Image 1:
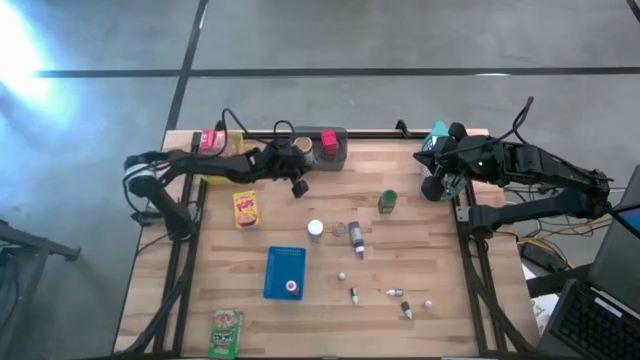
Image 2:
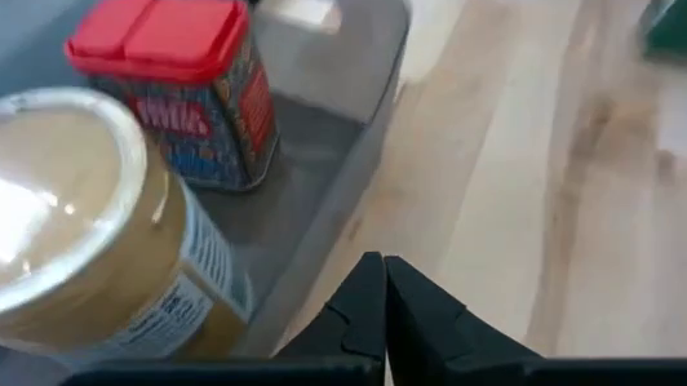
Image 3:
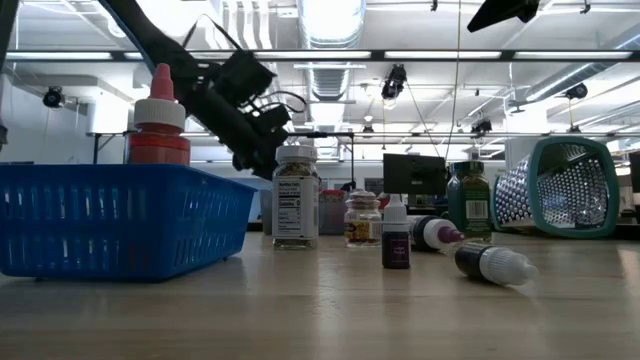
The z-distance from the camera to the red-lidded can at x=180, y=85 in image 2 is 15.9 cm.
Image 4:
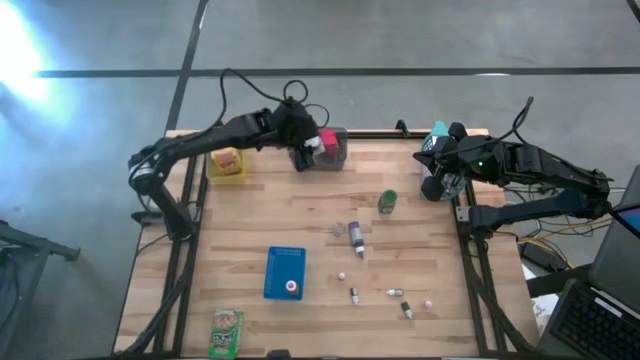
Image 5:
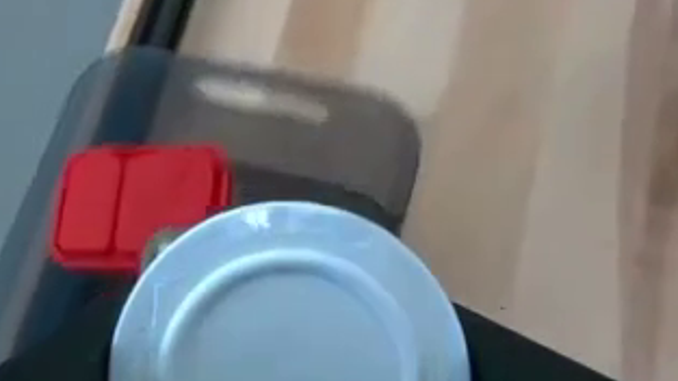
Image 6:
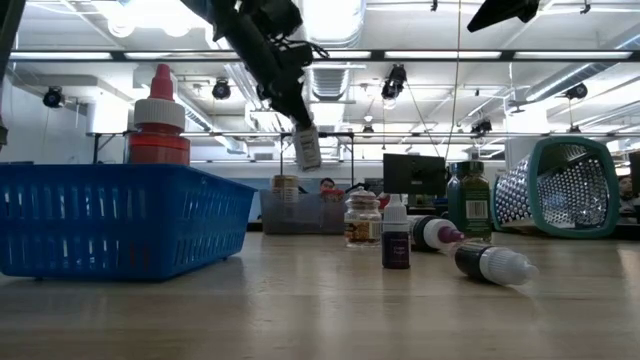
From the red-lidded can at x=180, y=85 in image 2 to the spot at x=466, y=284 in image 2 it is 14.9 cm.
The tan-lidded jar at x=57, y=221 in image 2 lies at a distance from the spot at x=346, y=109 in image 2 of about 18.0 cm.
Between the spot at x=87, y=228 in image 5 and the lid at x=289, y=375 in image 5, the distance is 17.9 cm.
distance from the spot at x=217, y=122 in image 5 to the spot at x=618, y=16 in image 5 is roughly 19.5 cm
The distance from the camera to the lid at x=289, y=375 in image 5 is 8.4 cm.
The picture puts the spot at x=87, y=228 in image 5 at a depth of 24.2 cm.
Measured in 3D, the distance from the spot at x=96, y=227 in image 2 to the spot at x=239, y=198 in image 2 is 13.7 cm.
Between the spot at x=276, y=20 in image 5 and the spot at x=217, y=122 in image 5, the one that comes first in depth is the spot at x=217, y=122 in image 5.
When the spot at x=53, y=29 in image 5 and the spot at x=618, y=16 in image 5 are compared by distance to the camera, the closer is the spot at x=618, y=16 in image 5.
